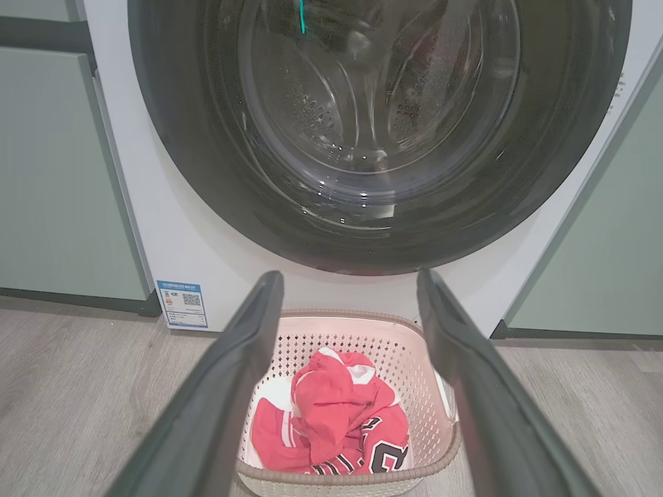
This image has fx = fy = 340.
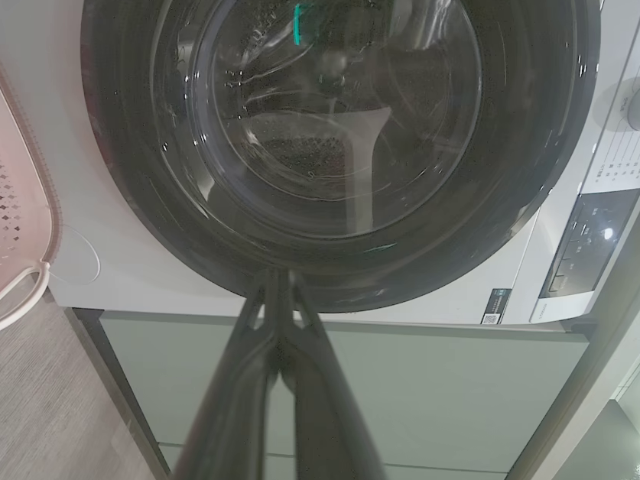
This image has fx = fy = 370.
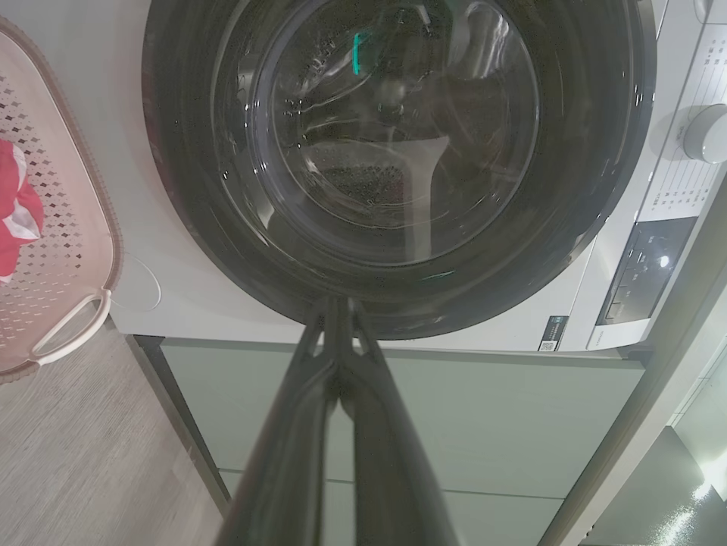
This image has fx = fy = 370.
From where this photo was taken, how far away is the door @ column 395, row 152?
About 44.7 cm from the camera.
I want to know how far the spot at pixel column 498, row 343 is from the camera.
Around 55.0 cm.
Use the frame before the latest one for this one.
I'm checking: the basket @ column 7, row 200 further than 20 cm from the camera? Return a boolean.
true
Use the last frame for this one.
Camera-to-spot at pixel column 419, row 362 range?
60.1 cm, roughly.
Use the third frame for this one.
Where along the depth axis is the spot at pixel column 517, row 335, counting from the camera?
Depth: 54.0 cm.
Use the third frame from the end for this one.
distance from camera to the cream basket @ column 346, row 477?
Maybe 34.4 cm.
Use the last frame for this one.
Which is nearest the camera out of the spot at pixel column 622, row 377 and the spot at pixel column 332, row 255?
Should be the spot at pixel column 332, row 255.
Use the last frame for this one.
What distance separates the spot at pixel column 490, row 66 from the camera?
Depth: 38.1 cm.
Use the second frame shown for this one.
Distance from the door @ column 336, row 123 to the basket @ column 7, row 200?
roughly 41.3 cm
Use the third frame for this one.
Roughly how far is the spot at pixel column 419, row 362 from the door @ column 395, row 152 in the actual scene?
Roughly 33.1 cm in a straight line.
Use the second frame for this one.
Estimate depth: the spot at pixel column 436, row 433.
Around 73.2 cm.
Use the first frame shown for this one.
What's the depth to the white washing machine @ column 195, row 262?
I'd say 53.9 cm.
